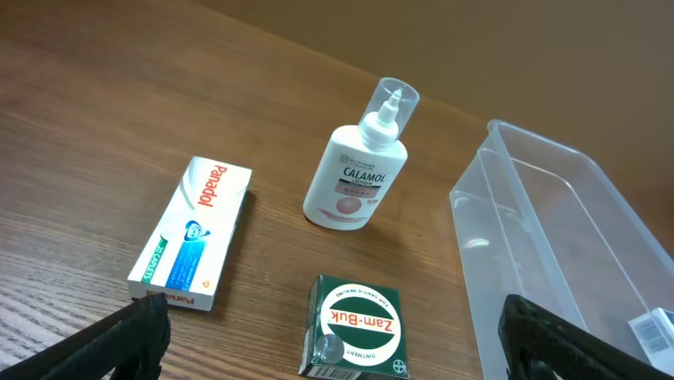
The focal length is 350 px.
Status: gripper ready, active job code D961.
### How far is the white Calamol bottle at column 357, row 170 from the green Zam-Buk box at column 356, row 327, in millimetres? Leave out the unit.
110

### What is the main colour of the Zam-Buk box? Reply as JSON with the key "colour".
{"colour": "green"}

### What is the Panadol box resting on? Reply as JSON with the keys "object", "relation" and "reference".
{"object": "Panadol box", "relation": "on", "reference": "wooden table"}

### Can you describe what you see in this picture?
Two small medicine boxes and a lotion bottle stand on a wooden surface beside a clear plastic container, with two dark gripper fingers at the bottom edge.

### I'd like to know which is nearer the camera: point column 385, row 360 or the white Calamol bottle at column 357, row 170.
point column 385, row 360

### As seen in the photo, which lies farther from the camera: point column 365, row 82 or the green Zam-Buk box at column 356, row 327?
point column 365, row 82

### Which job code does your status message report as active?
The active job code is D961.

